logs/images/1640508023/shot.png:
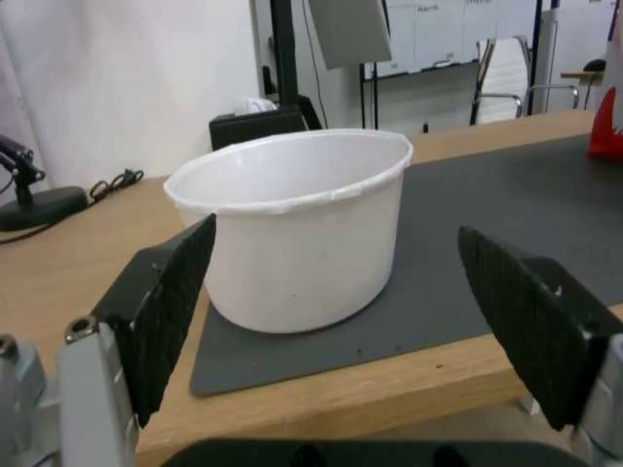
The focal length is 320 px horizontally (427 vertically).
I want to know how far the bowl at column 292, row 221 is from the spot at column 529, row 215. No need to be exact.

0.32 metres.

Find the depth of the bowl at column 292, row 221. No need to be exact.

0.21 metres.

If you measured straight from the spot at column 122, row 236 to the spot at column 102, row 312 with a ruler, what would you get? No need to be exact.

0.47 metres.

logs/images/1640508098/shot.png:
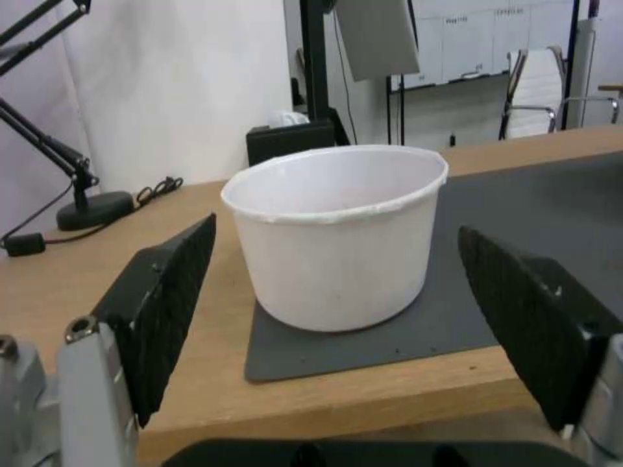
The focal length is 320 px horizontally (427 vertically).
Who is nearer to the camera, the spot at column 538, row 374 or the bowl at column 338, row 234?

The spot at column 538, row 374.

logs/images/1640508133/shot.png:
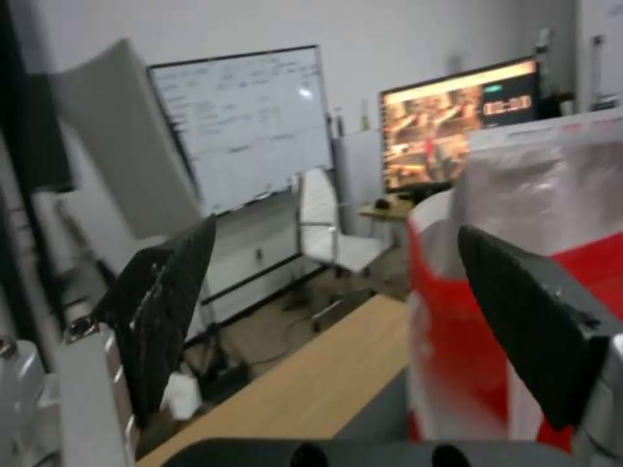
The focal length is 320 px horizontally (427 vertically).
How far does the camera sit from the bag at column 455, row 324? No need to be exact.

0.29 metres.

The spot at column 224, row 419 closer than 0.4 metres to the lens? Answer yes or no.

No.

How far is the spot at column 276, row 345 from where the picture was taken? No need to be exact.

2.62 metres.

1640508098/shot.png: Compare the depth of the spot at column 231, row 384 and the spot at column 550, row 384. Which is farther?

The spot at column 231, row 384.

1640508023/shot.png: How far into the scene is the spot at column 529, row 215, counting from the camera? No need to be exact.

0.37 metres.

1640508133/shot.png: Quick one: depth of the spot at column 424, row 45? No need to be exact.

4.46 metres.

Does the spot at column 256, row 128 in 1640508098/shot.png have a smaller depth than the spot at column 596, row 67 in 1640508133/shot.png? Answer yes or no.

Yes.

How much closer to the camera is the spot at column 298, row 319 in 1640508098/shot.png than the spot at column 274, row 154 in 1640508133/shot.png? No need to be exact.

2.87 metres.

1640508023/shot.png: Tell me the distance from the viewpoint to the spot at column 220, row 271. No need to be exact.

0.24 metres.

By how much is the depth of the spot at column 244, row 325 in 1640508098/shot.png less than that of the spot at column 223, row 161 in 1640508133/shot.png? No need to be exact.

2.51 metres.

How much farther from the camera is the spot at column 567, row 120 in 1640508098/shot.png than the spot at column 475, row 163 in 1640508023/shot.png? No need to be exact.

2.48 metres.

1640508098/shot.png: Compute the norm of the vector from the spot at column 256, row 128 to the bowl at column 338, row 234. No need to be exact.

0.63 metres.

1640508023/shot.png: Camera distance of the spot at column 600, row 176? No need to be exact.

0.44 metres.

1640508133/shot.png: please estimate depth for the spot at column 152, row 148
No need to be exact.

1.45 metres.

